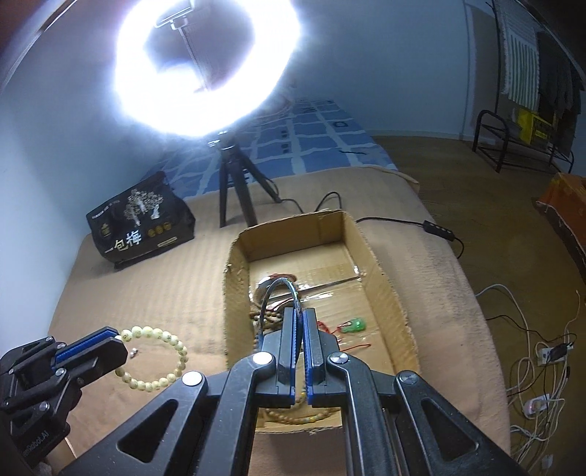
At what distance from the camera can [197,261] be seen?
386mm

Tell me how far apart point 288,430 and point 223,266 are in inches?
11.09

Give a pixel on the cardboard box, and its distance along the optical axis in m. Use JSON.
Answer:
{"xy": [387, 293], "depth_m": 0.231}

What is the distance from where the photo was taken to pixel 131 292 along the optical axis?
14.18 inches

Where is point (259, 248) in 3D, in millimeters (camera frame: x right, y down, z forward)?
(-55, -9, 342)

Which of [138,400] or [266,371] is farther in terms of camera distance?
[138,400]

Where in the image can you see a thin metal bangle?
(279, 289)

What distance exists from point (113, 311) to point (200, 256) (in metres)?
0.228

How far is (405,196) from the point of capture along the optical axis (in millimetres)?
425

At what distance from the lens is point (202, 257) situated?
1.286 feet

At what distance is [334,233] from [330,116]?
2.778 ft

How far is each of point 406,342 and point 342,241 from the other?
196mm

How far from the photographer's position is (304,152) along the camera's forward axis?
25.35 inches

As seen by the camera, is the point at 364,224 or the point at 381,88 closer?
the point at 364,224

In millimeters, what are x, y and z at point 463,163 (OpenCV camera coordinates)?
(1128, -606, 1100)

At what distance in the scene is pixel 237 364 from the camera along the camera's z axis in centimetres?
7.5

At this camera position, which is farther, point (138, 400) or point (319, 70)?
point (319, 70)

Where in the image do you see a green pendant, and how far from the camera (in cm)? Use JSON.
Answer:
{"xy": [353, 324], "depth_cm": 25.9}

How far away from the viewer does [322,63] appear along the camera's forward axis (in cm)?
107.5

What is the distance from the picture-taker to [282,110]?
2.971ft
